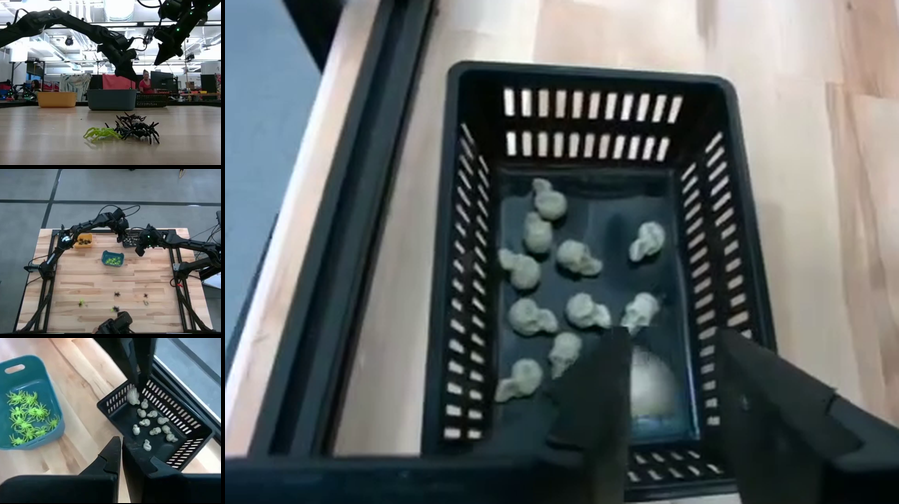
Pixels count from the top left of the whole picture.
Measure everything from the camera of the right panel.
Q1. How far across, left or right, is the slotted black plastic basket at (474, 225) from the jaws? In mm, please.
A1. 70 to the left

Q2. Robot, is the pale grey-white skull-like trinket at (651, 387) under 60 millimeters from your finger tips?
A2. nope

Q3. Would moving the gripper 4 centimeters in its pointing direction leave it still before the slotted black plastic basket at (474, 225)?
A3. yep

